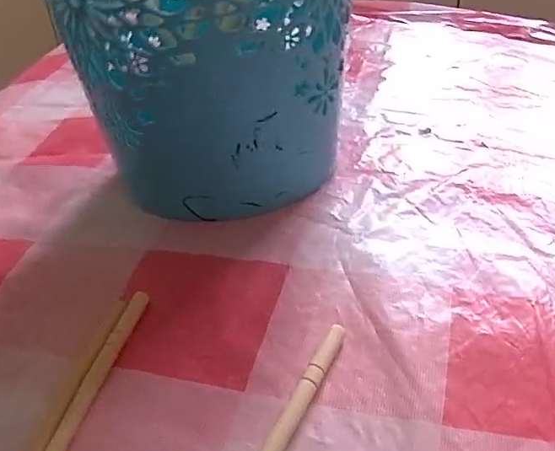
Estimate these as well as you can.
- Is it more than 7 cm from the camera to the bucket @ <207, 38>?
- yes
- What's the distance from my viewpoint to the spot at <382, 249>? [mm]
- 187 mm.
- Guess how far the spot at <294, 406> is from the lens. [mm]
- Around 133 mm.
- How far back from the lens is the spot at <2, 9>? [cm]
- About 120.8 cm from the camera.
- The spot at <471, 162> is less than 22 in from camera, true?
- yes
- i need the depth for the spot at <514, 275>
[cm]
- 17.2 cm from the camera.
